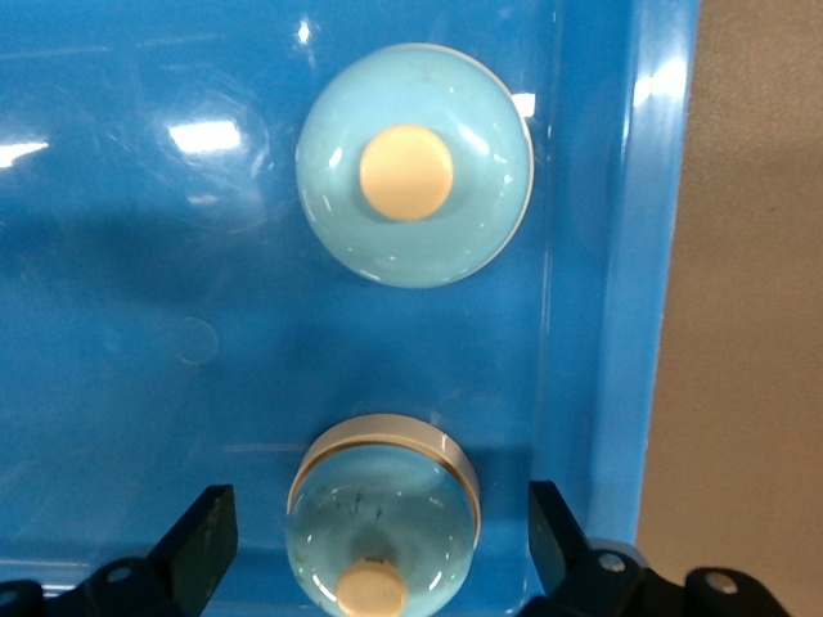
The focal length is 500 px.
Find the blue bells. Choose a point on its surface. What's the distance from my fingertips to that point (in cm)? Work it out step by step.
Where the fingertips would meet: pixel (381, 491), depth ~ 16.4 cm
Blue bells: pixel (416, 160), depth ~ 10.4 cm
Forward = object depth - fingertip depth = 10.4 - 16.4 = -6.0 cm
Right of the fingertips ~ 1.1 cm
Down from the fingertips ~ -9.1 cm
Total distance = sqrt(forward**2 + right**2 + down**2) = sqrt((-6.0)**2 + 1.1**2 + (-9.1)**2) = 11.0 cm
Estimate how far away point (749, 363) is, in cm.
15.6
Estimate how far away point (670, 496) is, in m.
0.17
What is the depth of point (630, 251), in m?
0.12
